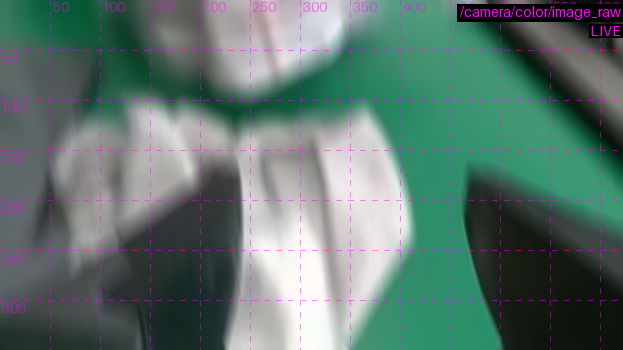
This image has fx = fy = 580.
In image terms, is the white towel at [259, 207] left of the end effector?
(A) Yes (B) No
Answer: (A) Yes
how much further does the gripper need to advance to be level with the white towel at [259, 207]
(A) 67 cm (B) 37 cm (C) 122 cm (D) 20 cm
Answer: (D) 20 cm
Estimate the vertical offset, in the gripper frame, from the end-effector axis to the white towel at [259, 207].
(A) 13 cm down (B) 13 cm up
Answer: (A) 13 cm down
